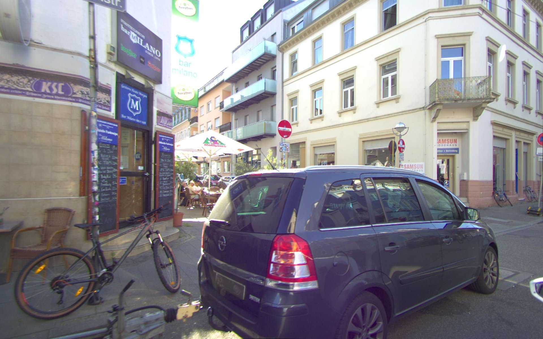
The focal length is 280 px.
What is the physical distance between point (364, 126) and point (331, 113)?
2985 mm

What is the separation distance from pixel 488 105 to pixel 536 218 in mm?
6056

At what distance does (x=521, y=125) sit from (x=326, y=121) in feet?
37.6

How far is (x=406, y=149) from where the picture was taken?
14.3 meters

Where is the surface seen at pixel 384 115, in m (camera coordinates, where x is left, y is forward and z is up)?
(-6.11, 15.32, 2.98)

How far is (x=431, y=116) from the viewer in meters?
13.3

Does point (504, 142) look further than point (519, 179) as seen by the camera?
No

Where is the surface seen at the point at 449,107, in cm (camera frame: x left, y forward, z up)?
(-839, 1328, 293)

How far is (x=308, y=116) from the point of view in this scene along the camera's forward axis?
20.6 meters

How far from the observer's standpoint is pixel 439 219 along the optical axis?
134 inches

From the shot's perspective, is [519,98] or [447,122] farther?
[519,98]

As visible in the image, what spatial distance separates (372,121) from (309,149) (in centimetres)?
564

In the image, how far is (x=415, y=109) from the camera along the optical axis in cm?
1388

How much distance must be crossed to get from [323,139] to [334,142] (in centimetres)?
106

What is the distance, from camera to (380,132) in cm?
1554

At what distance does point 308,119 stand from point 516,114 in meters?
12.4

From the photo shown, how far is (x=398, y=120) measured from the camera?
1462 centimetres

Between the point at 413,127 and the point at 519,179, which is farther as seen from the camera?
the point at 519,179

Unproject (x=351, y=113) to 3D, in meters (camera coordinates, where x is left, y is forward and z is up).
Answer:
(-4.86, 17.28, 3.45)

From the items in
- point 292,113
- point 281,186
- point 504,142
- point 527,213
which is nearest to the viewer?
point 281,186

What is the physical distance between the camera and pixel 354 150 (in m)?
17.1

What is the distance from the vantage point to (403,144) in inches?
567

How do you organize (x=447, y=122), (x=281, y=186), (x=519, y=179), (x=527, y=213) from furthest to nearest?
(x=519, y=179)
(x=447, y=122)
(x=527, y=213)
(x=281, y=186)
